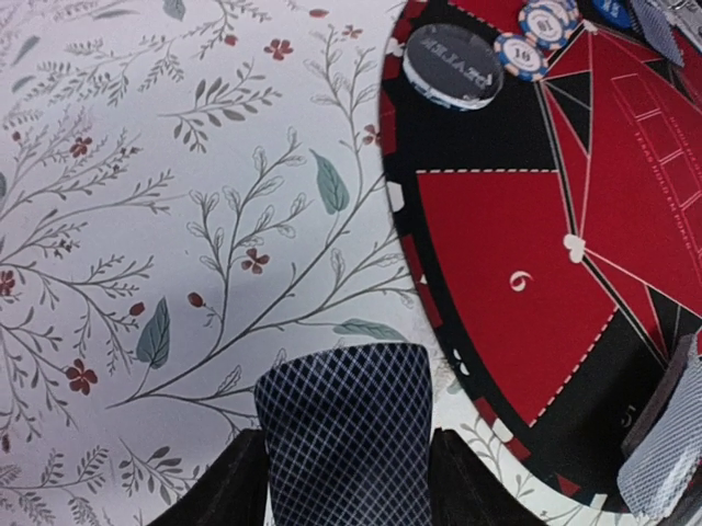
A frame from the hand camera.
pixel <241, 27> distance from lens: 19.2 cm
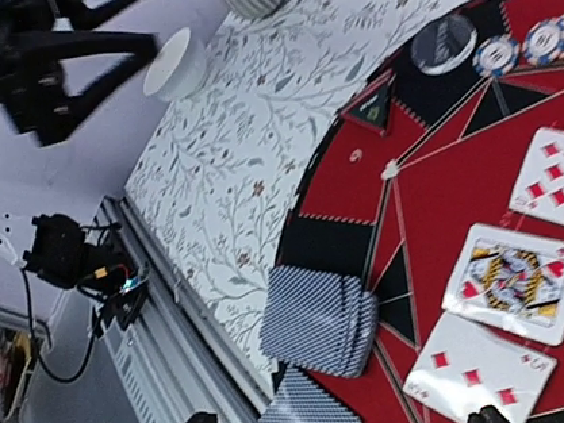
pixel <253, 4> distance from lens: 58.9 cm
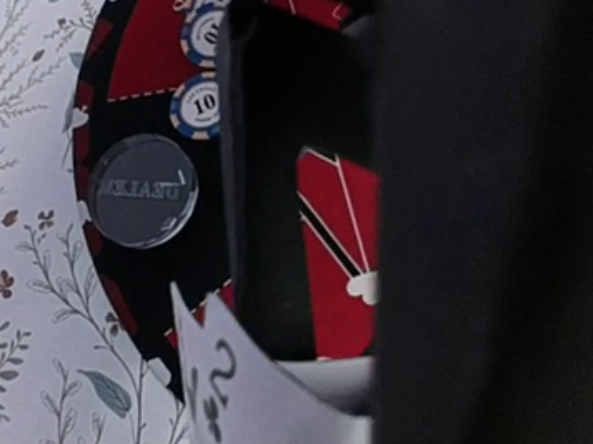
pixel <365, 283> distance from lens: 25.6 cm
